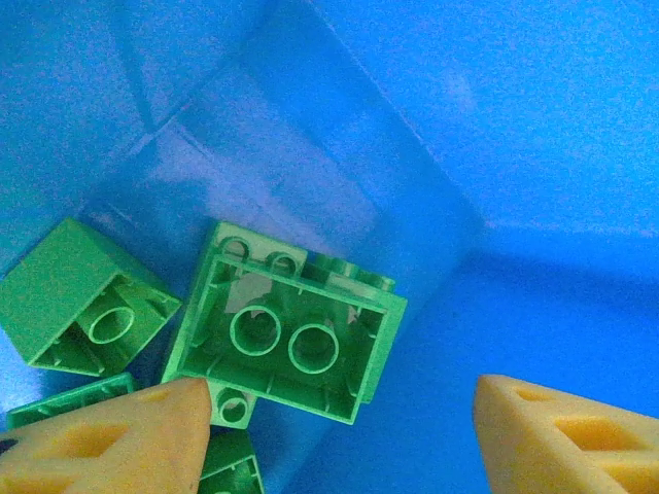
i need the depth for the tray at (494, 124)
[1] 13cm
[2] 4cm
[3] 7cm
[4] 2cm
1
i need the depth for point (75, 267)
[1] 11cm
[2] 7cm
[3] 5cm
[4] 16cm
1
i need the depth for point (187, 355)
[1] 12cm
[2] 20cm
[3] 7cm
1
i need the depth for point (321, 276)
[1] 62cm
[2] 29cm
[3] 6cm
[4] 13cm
4
